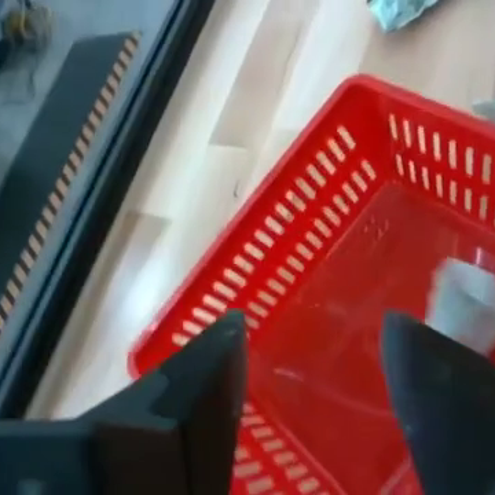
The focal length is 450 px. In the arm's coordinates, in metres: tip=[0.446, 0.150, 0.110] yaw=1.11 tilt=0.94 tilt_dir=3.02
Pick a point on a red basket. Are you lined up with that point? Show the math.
Red basket: at (403, 186)
Spot straight below the gripper: (393, 398)
Gap right in the picture ~ 0.019 m
Gap up in the picture ~ 0.092 m
Picture right, in the arm's axes = (cos(yaw), sin(yaw)) = (cos(1.11), sin(1.11)) = (0.445, 0.896)
Picture up, in the arm's axes = (-sin(yaw), cos(yaw)) = (-0.896, 0.445)
Move = gap right * picture right + gap up * picture up = 0.019 * (0.445, 0.896) + 0.092 * (-0.896, 0.445) = (-0.074, 0.058) m
Goal = tip + move = (0.446, 0.150) + (-0.074, 0.058) = (0.372, 0.208) m
Length of the move = sqrt((-0.074)**2 + 0.058**2) = 0.094 m
Lined up (within 0.02 m)? 0.094 >= 0.02, so no
